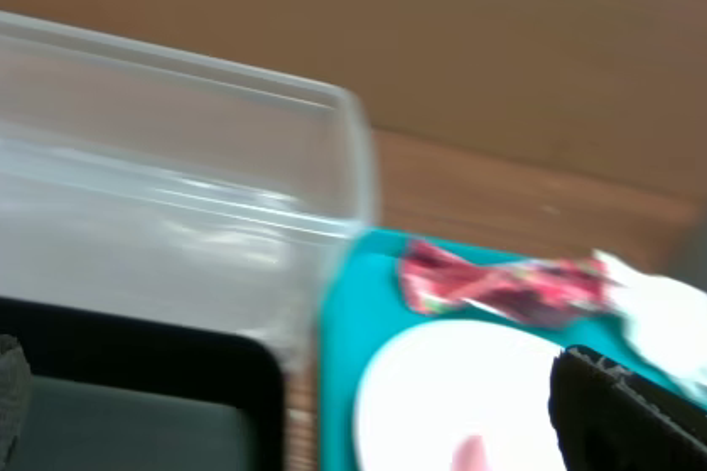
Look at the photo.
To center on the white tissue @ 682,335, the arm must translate right.
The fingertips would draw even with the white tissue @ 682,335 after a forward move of 21cm.
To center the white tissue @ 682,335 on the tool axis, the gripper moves 26cm to the right and 19cm down.
